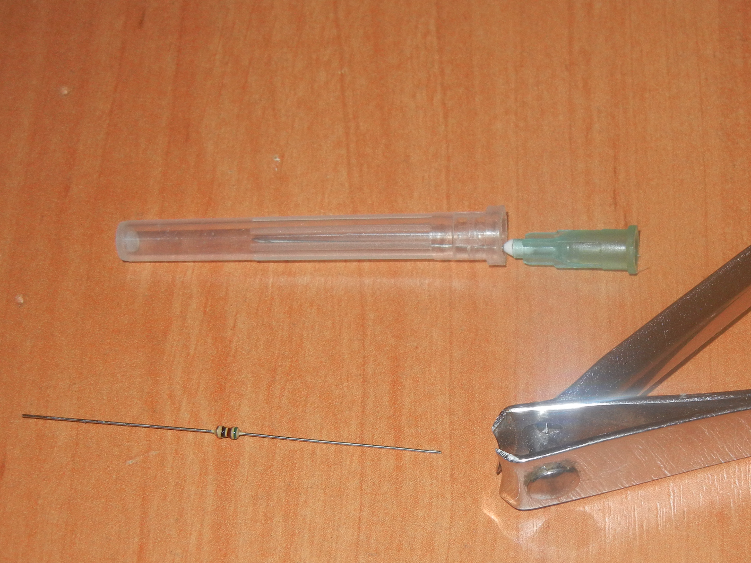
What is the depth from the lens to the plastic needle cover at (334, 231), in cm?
26.4
